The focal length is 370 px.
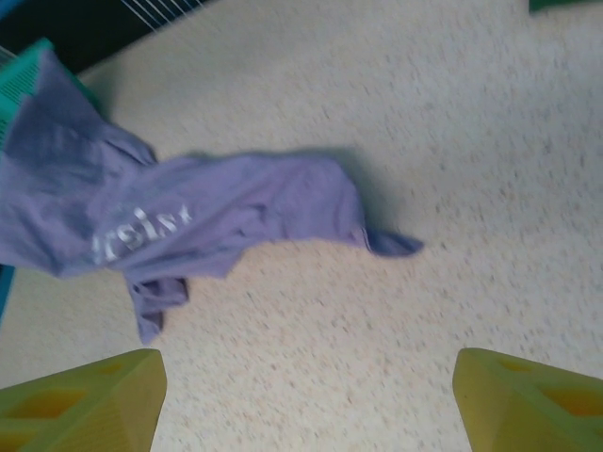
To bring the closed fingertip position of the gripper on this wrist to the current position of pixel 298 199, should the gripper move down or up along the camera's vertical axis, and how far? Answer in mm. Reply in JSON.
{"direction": "up", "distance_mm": 62}

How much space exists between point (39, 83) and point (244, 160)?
14.99 inches

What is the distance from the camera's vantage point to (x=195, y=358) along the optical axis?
0.38 meters

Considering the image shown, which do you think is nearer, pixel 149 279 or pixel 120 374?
pixel 120 374

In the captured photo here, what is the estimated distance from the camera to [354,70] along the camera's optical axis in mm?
379

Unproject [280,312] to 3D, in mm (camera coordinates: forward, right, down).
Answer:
(343, -21, 77)

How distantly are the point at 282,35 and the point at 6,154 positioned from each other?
1.284ft

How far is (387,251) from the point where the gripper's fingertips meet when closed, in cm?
21.2

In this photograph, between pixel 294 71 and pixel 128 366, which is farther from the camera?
pixel 294 71

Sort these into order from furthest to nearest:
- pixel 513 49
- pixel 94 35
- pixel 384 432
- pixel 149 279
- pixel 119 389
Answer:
1. pixel 94 35
2. pixel 149 279
3. pixel 513 49
4. pixel 384 432
5. pixel 119 389

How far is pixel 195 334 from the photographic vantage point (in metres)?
0.39

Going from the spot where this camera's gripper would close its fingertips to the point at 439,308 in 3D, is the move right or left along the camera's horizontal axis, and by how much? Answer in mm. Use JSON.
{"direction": "right", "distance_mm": 100}

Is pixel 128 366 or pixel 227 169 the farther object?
pixel 227 169

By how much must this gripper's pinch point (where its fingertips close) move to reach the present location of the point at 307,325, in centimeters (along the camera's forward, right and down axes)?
(23.2, 0.3, 5.0)

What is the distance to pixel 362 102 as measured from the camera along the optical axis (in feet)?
1.19

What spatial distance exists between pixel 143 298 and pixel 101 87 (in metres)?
0.47

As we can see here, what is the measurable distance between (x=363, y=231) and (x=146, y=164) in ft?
1.14

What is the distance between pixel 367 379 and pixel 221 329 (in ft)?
0.52

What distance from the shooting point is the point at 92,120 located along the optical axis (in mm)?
588

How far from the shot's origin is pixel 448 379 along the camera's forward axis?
0.848 feet

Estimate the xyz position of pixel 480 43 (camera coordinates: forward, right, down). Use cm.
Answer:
(31.8, 15.4, -16.2)

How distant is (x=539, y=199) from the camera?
262mm

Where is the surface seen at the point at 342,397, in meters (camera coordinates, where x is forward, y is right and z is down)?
(0.292, 0.031, 0.134)

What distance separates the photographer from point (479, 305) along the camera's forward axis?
0.858ft

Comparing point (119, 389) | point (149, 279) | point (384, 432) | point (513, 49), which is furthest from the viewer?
point (149, 279)

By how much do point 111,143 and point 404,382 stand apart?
0.52 meters

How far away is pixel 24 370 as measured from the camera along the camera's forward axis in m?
0.54
